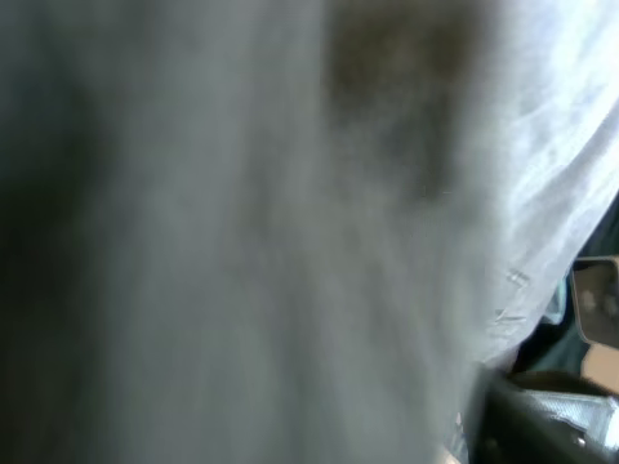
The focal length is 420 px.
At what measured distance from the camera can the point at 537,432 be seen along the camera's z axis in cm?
6.1

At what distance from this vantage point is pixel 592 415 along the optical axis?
0.154 metres

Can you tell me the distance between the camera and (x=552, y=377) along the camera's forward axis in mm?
185

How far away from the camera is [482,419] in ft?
0.234

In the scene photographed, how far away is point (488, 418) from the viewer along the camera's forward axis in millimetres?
69

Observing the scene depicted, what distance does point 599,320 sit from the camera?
18.7 centimetres

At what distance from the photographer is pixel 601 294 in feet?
0.600
